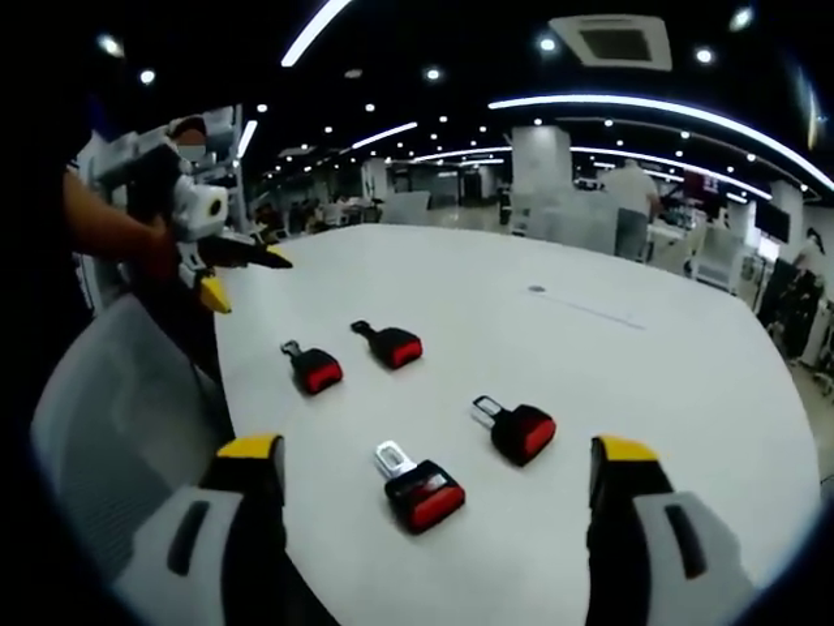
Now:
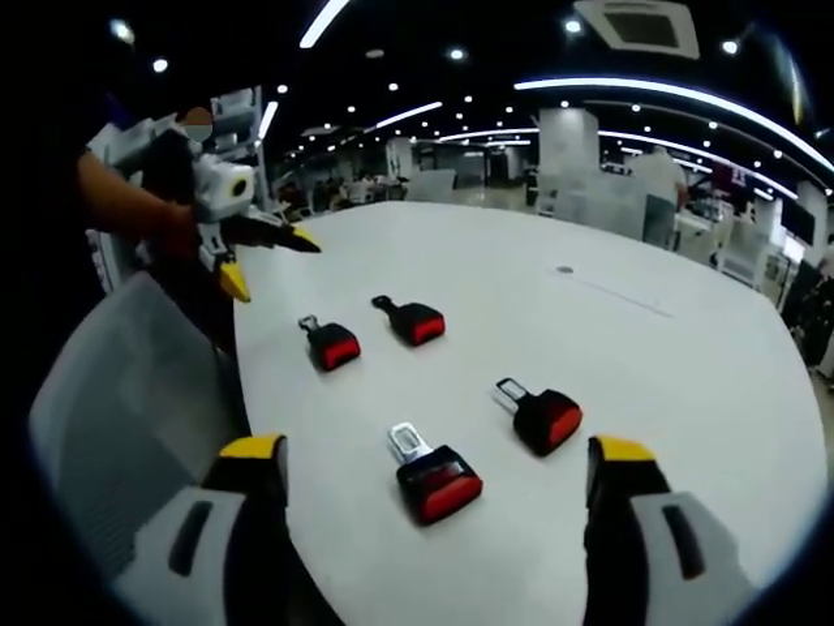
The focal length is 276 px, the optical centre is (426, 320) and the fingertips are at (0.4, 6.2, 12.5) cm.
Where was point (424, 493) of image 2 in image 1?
[411, 505]
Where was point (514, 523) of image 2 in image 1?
[497, 529]
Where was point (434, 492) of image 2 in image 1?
[421, 503]
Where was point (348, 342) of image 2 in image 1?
[330, 366]
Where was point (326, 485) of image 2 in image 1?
[318, 502]
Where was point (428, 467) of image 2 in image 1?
[413, 481]
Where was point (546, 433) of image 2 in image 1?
[522, 445]
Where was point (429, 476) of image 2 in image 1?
[415, 489]
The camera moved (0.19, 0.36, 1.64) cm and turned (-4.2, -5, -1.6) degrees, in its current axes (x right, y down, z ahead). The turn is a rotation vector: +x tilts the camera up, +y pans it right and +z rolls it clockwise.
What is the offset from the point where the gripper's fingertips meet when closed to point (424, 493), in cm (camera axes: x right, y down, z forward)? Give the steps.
Same point in image 1: (411, 505)
Lens distortion: too large to triangulate
Depth by eye ≈ 15.2 cm
Right of the camera ≈ -0.1 cm
Down from the camera ≈ 11.1 cm
Offset = (right, down, depth) - fingertips = (-0.1, 11.1, 15.2) - (0.4, 6.2, 12.5) = (-0.5, 4.9, 2.7) cm
Between the fingers? no
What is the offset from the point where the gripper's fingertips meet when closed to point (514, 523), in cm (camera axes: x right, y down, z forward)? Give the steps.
Same point in image 1: (497, 529)
Lens distortion: too large to triangulate
Depth by eye ≈ 14.6 cm
Right of the camera ≈ 6.1 cm
Down from the camera ≈ 14.1 cm
Offset = (right, down, depth) - fingertips = (6.1, 14.1, 14.6) - (0.4, 6.2, 12.5) = (5.7, 7.9, 2.1) cm
Between the fingers? no
